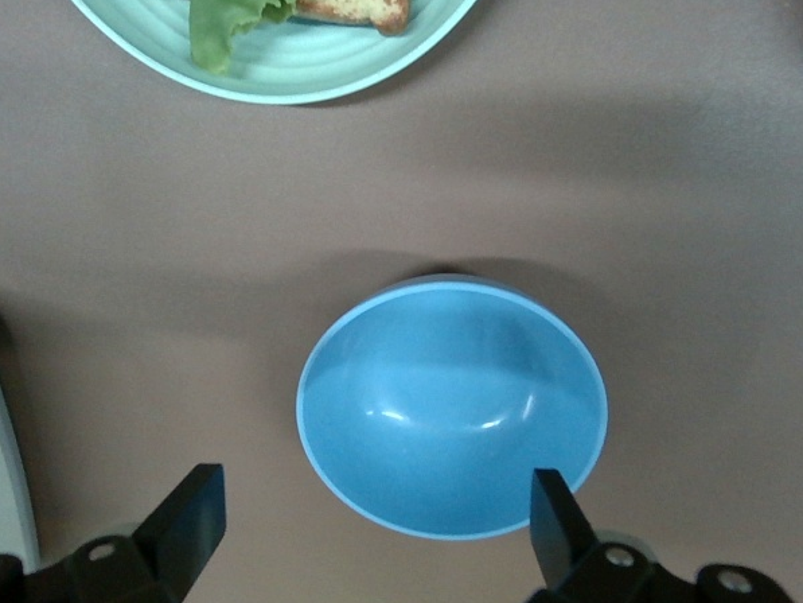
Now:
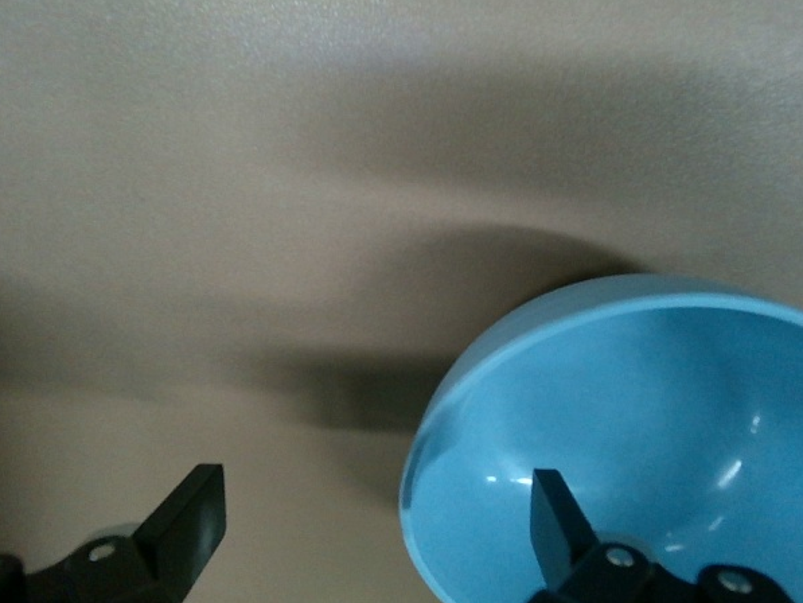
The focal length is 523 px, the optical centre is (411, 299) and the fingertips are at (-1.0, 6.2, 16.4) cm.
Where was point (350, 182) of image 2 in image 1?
[274, 230]
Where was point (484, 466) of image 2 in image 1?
[366, 402]
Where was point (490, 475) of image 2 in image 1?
[369, 410]
